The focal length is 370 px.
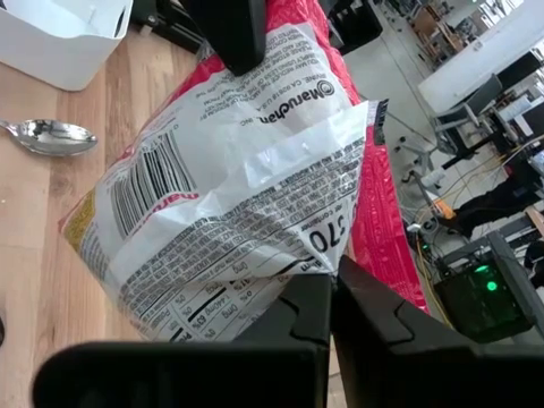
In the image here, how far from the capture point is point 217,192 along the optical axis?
0.309 feet

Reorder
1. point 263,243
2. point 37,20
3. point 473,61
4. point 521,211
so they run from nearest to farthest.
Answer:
point 263,243, point 37,20, point 521,211, point 473,61

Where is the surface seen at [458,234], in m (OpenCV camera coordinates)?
(1.796, 0.290, 3.417)

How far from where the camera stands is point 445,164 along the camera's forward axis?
11.665 feet

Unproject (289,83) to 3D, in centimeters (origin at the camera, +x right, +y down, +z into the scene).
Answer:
(0.5, -3.3, 10.1)

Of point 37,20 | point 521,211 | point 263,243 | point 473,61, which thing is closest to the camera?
point 263,243

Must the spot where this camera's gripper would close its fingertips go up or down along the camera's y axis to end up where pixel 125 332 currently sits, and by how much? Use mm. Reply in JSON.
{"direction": "down", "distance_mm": 80}

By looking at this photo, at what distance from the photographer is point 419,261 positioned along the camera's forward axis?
2936 millimetres

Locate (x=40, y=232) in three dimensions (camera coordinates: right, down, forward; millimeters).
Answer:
(-175, 22, 290)

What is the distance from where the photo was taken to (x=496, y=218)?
3.256m

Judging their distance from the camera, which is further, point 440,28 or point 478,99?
point 440,28

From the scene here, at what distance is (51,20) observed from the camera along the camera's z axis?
1.322ft

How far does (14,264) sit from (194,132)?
237 millimetres

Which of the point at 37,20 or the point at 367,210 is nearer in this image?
the point at 367,210

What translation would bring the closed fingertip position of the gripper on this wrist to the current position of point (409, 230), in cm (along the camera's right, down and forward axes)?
(114.0, 20.5, 290.8)

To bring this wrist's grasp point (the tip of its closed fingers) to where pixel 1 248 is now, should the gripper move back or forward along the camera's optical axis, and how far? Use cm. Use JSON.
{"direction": "forward", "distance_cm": 15.9}

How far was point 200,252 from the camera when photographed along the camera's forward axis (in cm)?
9.1

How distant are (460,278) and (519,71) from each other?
2.535 m

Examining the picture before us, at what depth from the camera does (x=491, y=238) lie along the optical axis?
275.3 centimetres

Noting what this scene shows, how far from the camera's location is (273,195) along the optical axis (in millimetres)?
91

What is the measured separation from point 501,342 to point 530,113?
1818 millimetres

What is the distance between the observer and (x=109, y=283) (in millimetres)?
100

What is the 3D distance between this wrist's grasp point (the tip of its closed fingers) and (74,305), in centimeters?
24.1

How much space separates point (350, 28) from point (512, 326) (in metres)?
2.907

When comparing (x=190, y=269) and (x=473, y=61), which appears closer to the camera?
(x=190, y=269)

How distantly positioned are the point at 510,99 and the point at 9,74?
11.894 feet

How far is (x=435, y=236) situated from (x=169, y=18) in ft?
10.674
